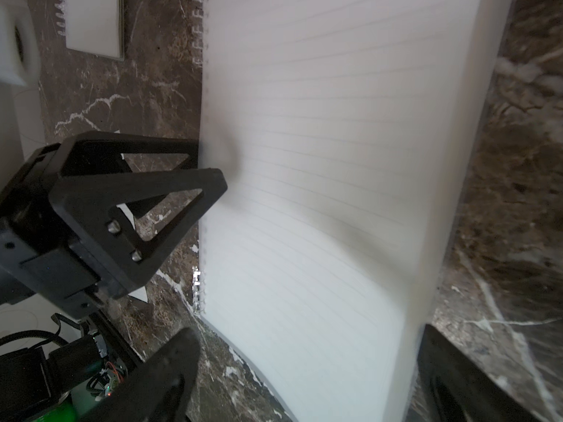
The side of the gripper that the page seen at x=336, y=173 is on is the right.
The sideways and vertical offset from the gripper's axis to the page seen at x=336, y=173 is 0.017 metres right and 0.038 metres up.
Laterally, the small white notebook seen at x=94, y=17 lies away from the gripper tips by 0.242 metres left.
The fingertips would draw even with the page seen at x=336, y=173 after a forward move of 0.068 metres.
